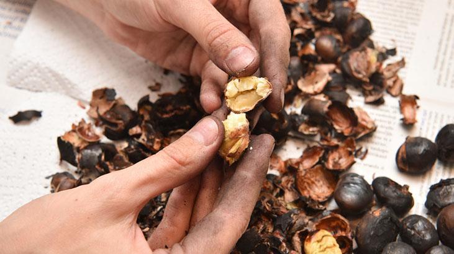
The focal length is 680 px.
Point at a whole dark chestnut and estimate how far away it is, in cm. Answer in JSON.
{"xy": [416, 155], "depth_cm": 43.0}
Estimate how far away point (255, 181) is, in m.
0.353
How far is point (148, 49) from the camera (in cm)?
46.3
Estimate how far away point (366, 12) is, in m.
0.508
